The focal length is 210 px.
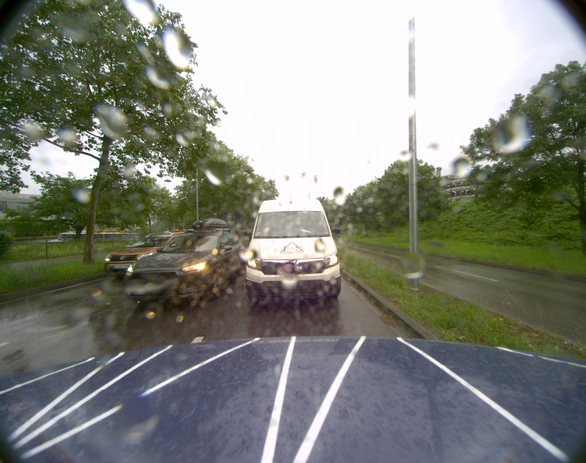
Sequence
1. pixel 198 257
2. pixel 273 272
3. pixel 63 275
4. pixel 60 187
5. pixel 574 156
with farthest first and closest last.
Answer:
pixel 60 187 → pixel 574 156 → pixel 63 275 → pixel 198 257 → pixel 273 272

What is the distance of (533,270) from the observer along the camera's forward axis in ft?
27.7

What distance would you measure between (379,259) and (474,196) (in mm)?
6745

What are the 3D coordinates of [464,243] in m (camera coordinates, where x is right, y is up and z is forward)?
(15.24, -0.83, 18.41)

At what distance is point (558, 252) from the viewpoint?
12459 millimetres

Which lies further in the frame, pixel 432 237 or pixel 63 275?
pixel 432 237

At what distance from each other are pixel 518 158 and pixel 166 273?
14.3m

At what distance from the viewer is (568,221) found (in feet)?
49.0

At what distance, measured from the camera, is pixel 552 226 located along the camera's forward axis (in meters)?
15.0

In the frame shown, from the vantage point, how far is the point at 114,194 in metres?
11.6

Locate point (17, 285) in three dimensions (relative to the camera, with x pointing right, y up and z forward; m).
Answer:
(-7.67, -1.44, 5.70)

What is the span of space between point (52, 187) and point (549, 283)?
4013 centimetres

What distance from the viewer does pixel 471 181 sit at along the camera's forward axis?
12.2m

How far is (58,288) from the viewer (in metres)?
6.47

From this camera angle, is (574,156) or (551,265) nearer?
(551,265)

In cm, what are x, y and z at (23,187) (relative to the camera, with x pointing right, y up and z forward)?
(-1195, 202, 908)

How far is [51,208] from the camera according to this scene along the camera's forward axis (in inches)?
828

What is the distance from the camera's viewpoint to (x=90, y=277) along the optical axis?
25.3ft

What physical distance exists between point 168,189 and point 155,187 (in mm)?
2370

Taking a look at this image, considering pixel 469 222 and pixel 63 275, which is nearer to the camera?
pixel 63 275

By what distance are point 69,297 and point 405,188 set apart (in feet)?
95.9

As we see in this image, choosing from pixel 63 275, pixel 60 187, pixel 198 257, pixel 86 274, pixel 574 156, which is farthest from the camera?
pixel 60 187

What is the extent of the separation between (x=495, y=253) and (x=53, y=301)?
799 inches
